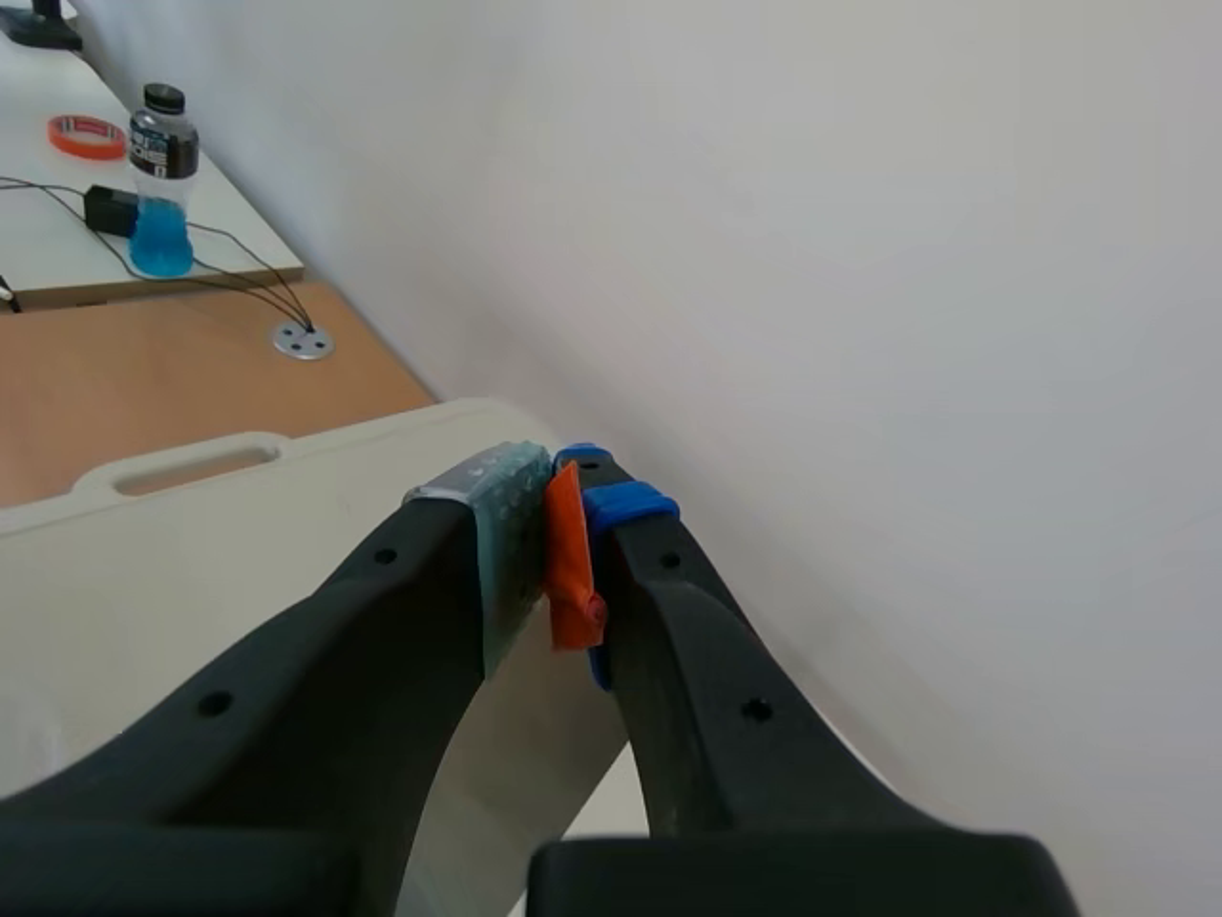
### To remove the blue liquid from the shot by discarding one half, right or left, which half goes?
Left.

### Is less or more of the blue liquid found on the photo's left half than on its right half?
More.

